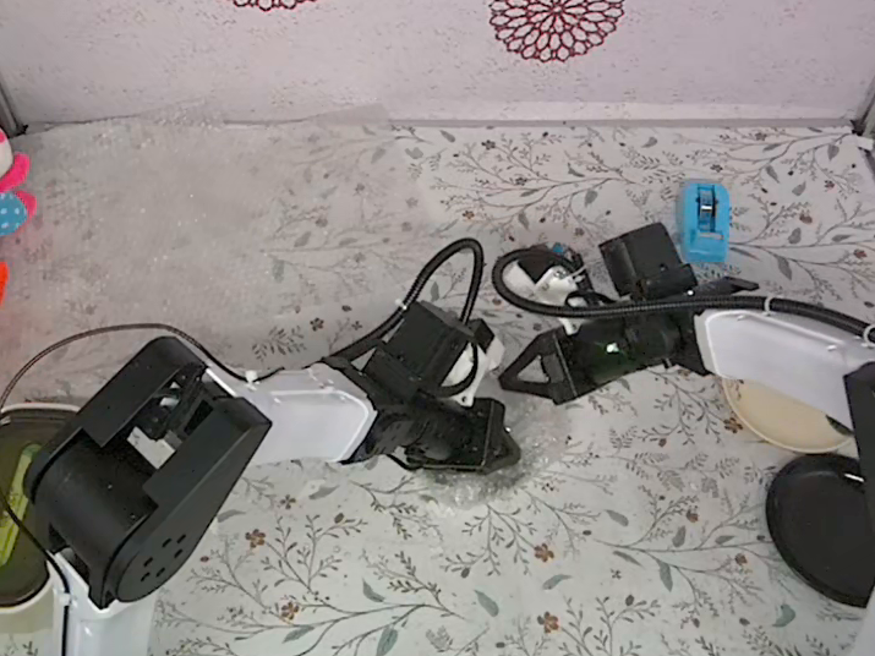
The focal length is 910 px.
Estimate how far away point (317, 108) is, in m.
1.263
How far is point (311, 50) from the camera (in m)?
1.195
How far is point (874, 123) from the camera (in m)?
1.260
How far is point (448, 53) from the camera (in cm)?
120.6
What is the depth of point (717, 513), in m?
0.906
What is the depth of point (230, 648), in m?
0.823
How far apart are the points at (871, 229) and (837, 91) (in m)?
0.225
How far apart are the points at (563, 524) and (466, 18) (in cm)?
61.7
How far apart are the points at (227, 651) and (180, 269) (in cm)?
43.5
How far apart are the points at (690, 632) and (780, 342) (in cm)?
36.4
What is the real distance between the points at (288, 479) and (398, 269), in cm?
28.3
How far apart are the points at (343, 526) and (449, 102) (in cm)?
60.3
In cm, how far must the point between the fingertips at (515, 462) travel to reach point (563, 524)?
7.5
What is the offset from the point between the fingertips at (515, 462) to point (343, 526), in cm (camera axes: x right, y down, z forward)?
-17.3, 5.6, -2.7
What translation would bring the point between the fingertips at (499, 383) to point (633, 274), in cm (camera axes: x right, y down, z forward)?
10.5, -11.8, -11.9
